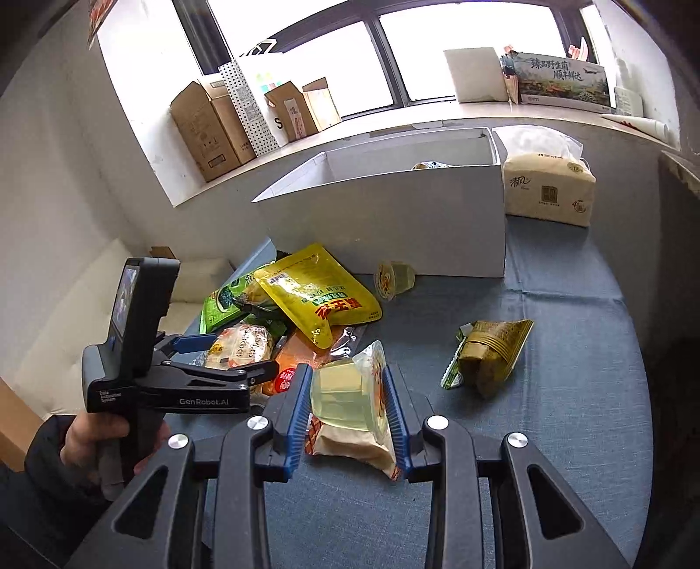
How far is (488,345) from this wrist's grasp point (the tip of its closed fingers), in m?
0.103

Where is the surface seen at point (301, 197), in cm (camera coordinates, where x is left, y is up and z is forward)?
(4.7, 11.5, 27.5)

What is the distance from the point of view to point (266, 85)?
2.268 ft

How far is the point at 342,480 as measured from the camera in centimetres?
16.1

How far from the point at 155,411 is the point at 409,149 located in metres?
0.450

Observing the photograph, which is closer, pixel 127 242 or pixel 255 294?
pixel 255 294

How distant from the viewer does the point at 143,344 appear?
136 mm

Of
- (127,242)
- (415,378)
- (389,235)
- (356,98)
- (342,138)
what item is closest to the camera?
(415,378)

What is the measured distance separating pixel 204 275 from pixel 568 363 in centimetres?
98.8

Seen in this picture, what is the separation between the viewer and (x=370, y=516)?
135 mm

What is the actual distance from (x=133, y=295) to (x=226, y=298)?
0.794 feet

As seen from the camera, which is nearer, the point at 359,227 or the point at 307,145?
the point at 359,227

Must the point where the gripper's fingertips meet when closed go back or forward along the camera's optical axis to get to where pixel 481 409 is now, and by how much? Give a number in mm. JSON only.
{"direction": "forward", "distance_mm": 35}

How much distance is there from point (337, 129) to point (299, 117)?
0.186 m

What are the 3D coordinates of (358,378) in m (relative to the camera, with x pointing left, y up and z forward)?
(-0.006, -0.032, 0.112)

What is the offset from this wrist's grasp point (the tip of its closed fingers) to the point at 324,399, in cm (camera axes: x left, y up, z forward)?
(1.0, -0.7, -1.2)

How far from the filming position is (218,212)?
738mm

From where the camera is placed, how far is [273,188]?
1.122 feet

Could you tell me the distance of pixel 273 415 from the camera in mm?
82

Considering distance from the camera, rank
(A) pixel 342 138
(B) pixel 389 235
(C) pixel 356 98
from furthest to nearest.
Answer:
(C) pixel 356 98 → (A) pixel 342 138 → (B) pixel 389 235

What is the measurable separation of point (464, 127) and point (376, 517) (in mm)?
523

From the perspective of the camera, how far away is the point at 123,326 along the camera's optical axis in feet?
0.415

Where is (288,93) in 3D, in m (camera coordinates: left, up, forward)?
(0.181, 0.675, 0.663)

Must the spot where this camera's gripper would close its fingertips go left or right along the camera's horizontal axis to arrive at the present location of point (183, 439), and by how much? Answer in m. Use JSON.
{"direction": "left", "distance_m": 0.050}

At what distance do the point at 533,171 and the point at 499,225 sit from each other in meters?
0.146

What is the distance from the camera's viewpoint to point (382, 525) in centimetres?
12.9

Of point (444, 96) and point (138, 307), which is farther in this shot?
point (444, 96)
